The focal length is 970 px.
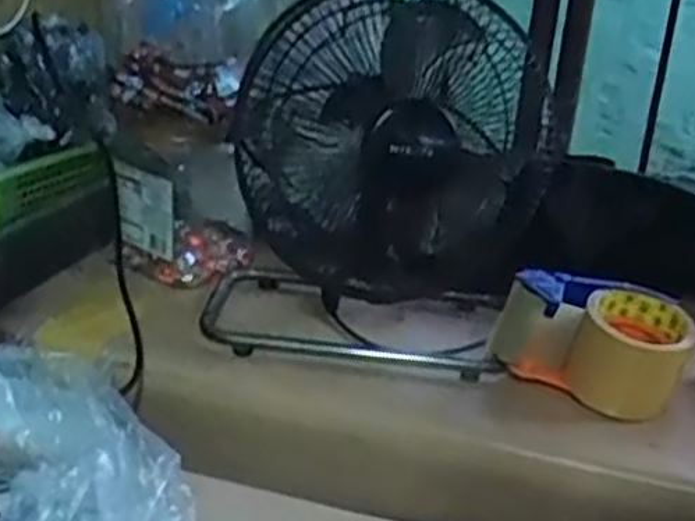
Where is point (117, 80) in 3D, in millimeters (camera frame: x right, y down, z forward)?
(-216, -170, 916)

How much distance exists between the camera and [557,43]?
1186 mm

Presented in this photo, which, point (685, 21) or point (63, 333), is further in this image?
point (685, 21)

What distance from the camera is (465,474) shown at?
2.598 ft

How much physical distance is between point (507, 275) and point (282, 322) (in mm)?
228

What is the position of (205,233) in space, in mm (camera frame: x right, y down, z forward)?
(-151, -29, 1028)

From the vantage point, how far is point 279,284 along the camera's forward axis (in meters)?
1.00

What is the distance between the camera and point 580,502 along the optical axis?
773mm

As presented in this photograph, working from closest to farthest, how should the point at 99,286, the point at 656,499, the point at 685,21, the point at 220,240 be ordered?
the point at 656,499
the point at 99,286
the point at 220,240
the point at 685,21

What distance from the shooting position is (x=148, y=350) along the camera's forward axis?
0.88 metres

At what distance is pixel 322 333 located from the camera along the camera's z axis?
35.53 inches

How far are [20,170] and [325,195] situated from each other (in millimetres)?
293

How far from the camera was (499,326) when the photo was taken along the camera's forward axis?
32.26 inches

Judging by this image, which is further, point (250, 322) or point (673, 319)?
point (250, 322)

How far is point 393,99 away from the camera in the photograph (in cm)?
80.4

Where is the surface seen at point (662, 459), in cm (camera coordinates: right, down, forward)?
(24.6, 15.5, 75.6)

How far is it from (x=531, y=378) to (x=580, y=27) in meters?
0.52

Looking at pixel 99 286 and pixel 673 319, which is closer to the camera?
pixel 673 319

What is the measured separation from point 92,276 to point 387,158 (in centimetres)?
32.9

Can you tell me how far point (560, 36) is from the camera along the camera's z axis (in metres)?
1.18

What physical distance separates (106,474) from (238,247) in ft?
1.65

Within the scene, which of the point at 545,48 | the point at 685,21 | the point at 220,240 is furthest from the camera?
the point at 685,21

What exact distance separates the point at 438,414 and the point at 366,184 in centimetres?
20.4
